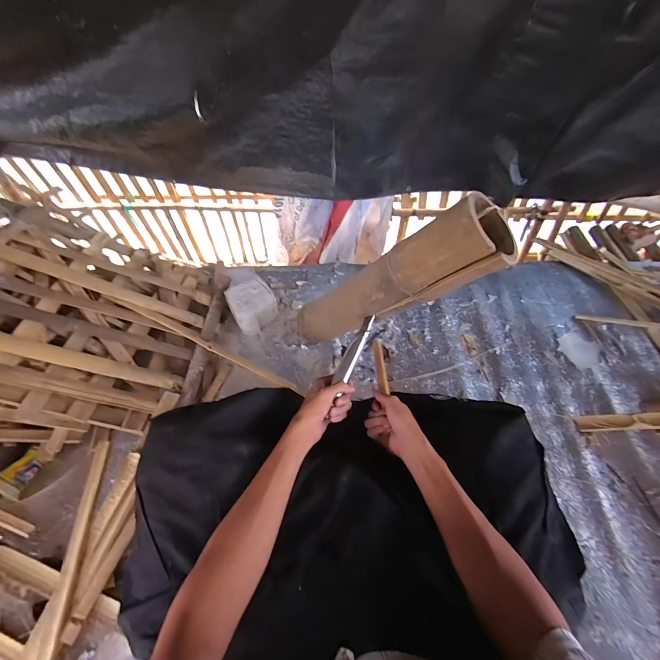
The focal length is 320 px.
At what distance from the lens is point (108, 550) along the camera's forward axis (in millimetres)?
547

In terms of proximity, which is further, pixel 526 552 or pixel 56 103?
pixel 56 103

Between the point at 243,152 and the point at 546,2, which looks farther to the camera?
the point at 243,152

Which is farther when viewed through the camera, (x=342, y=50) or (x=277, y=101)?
(x=277, y=101)

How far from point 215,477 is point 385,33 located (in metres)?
1.114

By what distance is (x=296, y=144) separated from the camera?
1.141 m

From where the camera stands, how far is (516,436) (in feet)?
1.757

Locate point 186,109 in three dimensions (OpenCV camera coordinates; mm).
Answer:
(-480, -736, 1077)

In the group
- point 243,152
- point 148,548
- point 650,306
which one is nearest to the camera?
point 148,548

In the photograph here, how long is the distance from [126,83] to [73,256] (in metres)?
0.675

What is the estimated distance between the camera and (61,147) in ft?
4.451

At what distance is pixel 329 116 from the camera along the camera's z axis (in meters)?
1.042

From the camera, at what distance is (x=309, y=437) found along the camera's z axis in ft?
1.792

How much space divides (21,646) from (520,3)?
5.534 feet

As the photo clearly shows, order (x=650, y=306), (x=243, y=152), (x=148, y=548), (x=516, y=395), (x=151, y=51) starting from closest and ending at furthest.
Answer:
(x=148, y=548) < (x=516, y=395) < (x=650, y=306) < (x=151, y=51) < (x=243, y=152)

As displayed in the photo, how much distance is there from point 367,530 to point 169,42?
132.7cm

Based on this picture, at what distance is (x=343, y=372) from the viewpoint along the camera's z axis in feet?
2.006

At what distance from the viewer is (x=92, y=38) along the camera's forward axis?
1.023 metres

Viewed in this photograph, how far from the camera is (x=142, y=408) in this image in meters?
0.678

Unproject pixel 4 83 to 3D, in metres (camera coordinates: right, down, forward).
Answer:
(-1.168, -0.886, 1.160)

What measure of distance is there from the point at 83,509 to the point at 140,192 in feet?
4.871

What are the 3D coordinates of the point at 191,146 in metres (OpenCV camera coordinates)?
(-0.530, -0.703, 1.233)

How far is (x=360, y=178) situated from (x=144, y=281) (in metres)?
0.836
